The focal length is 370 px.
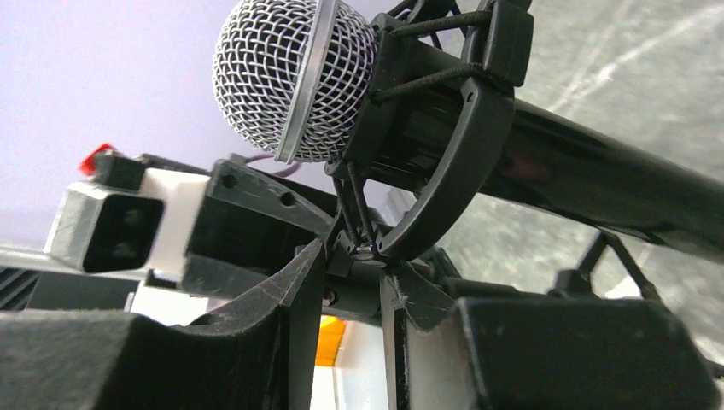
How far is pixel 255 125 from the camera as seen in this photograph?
0.120 metres

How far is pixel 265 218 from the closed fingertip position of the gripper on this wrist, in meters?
0.075

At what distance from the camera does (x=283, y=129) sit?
4.66 inches

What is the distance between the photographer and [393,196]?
0.768m

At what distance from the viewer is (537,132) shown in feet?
0.450

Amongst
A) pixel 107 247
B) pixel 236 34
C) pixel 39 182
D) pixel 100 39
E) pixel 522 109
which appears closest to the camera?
pixel 236 34

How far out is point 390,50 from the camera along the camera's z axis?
0.117 metres

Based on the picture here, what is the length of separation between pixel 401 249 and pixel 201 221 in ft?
0.430

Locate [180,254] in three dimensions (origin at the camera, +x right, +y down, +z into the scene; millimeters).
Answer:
(-103, 28, 201)

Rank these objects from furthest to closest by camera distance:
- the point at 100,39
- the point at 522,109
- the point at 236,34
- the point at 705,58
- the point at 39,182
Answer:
1. the point at 39,182
2. the point at 100,39
3. the point at 705,58
4. the point at 522,109
5. the point at 236,34

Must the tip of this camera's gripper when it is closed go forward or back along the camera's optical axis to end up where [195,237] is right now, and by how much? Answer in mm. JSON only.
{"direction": "forward", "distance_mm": 52}

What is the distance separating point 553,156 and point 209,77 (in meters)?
0.632

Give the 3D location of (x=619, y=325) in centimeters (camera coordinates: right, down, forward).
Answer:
(2.3, 1.1, 3.3)

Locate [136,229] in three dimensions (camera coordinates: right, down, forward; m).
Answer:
(-0.121, 0.013, 0.190)

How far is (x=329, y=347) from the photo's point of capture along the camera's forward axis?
0.964 meters

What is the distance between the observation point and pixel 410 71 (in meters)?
0.120

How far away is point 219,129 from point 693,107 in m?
0.651

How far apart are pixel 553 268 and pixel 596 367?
33.2 cm

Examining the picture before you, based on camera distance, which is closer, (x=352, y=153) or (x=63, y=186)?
(x=352, y=153)

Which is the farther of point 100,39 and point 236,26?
point 100,39

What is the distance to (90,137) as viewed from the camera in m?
0.644

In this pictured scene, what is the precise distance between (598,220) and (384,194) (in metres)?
0.632

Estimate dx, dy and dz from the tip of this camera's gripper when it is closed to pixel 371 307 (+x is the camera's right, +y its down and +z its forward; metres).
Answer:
(0.007, 0.032, 0.032)

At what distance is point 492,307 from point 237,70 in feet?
0.346

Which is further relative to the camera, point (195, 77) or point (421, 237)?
point (195, 77)

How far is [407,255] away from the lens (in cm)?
11.9

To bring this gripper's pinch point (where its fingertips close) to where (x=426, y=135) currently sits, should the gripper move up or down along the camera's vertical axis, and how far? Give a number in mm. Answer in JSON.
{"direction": "up", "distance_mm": 42}
